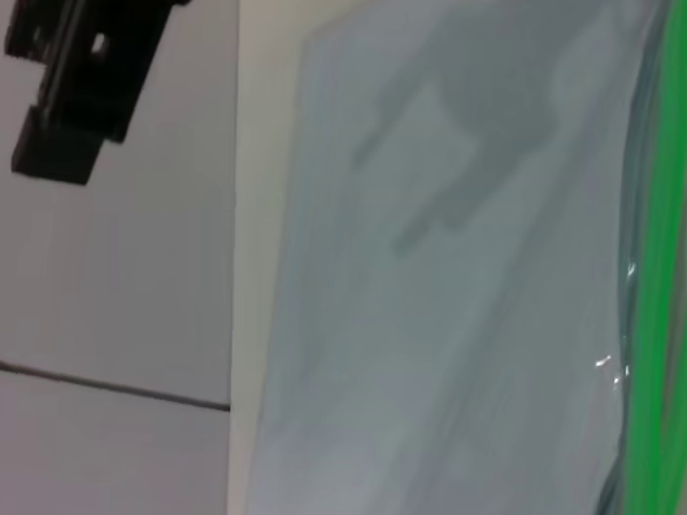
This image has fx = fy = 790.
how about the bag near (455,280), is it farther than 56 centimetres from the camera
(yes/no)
No.

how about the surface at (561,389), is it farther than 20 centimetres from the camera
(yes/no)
Yes.

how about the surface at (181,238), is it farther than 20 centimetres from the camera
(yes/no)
Yes.

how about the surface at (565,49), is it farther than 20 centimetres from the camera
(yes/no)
Yes.

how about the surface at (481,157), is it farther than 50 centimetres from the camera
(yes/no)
No.

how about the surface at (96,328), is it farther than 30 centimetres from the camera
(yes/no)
Yes.

